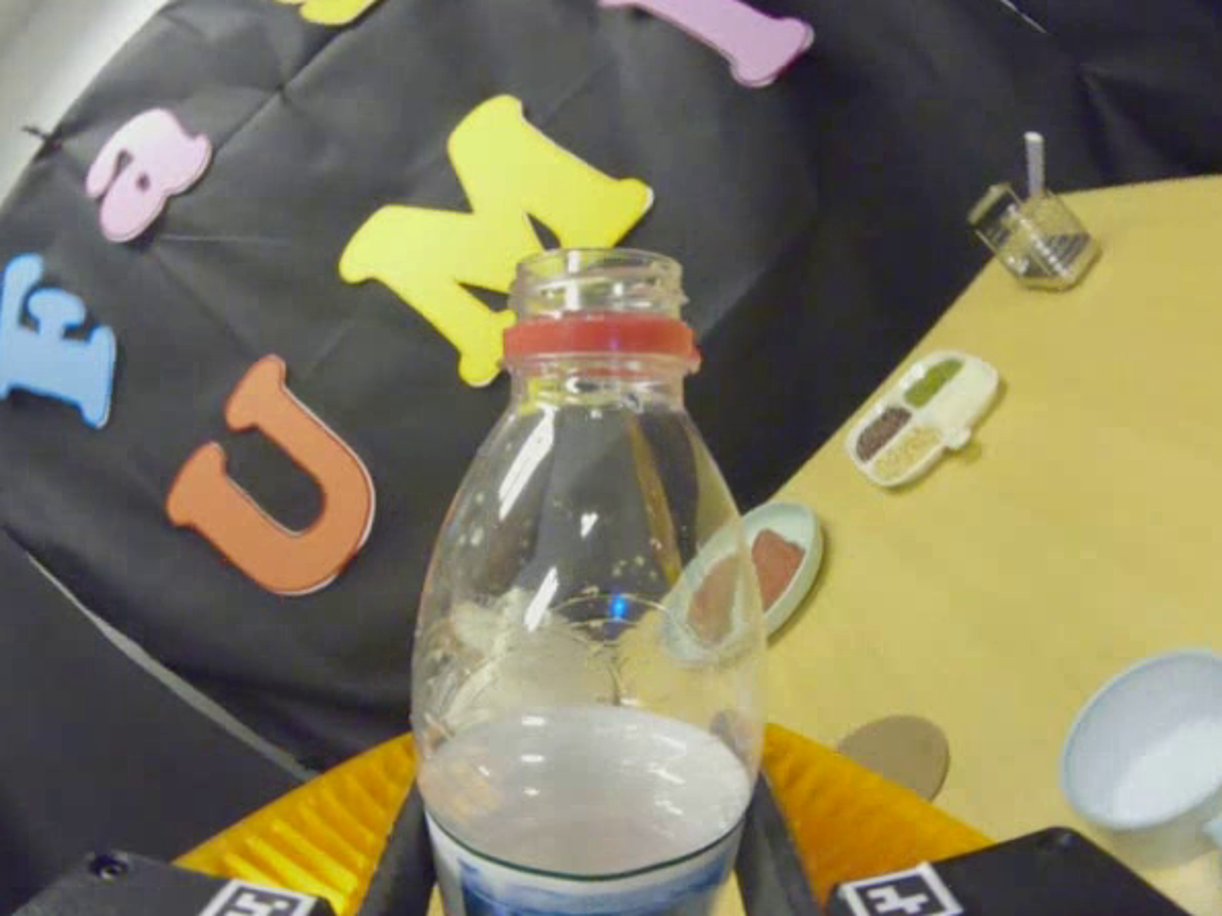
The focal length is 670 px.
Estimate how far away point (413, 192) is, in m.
0.798
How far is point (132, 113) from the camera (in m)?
0.795
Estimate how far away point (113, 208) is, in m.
0.829
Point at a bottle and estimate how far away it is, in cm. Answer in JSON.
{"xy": [586, 672], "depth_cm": 9.0}
